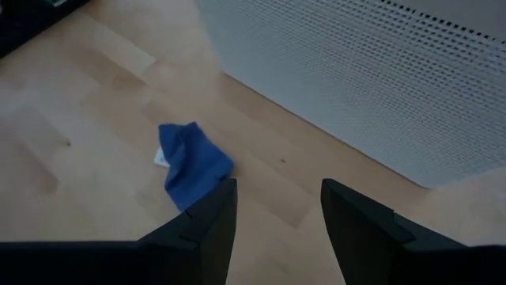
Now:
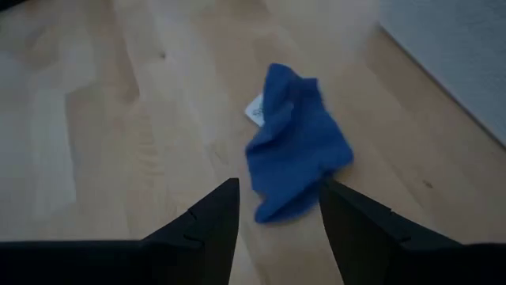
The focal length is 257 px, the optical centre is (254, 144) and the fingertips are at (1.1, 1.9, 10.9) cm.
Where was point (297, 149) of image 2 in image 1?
[198, 172]
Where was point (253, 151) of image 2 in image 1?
[171, 185]
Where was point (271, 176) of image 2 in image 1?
[188, 197]
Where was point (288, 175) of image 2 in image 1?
[198, 191]
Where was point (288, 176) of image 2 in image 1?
[198, 191]
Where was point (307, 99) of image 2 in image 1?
[193, 137]
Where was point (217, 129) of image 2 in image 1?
[137, 181]
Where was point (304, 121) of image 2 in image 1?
[196, 151]
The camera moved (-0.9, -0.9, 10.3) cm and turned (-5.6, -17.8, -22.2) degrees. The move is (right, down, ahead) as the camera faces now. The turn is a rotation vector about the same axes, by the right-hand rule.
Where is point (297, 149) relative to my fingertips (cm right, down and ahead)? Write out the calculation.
Match in image 1: (198, 172)
Lens distortion: small
With the camera's turn undone = (198, 172) rotated by (5.6, 17.8, 22.2) degrees = (275, 139)
Disparity in x = 275 − 297 = -22 px
Pixels from centre = 275 − 254 = 21 px
Depth = (focal length × move right − pixels from centre × move ahead) / disparity = (257 × (-0.9) − 21 × 10.3) / (-22) = (-231.3 − 216.3) / (-22) = -447.6 / (-22) = 20.3 cm
Right of the camera = (x − centre x) × depth / focal length = (297 − 254) × 20.3 / 257 = 3.4 cm
Down from the camera = (y − centre y) × depth / focal length = (149 − 144) × 20.3 / 257 = 0.4 cm
Offset = (right, down, depth) − fingertips = (3.4, 0.4, 20.3) − (1.1, 1.9, 10.9) = (2.3, -1.5, 9.4) cm
Is that point where the fingertips would close? no
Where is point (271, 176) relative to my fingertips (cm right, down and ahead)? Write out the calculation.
Match in image 1: (188, 197)
Lens distortion: small
With the camera's turn undone = (188, 197) rotated by (5.6, 17.8, 22.2) degrees = (258, 158)
Disparity in y = 158 − 176 = -18 px
Pixels from centre = 158 − 144 = 14 px
Depth = (focal length × move down − pixels from centre × move ahead) / disparity = (257 × (-0.9) − 14 × 10.3) / (-18) = (-231.3 − 144.2) / (-18) = -375.5 / (-18) = 20.9 cm
Right of the camera = (x − centre x) × depth / focal length = (271 − 254) × 20.9 / 257 = 1.4 cm
Down from the camera = (y − centre y) × depth / focal length = (176 − 144) × 20.9 / 257 = 2.6 cm
Offset = (right, down, depth) − fingertips = (1.4, 2.6, 20.9) − (1.1, 1.9, 10.9) = (0.3, 0.7, 10.0) cm
Is that point where the fingertips would close? no
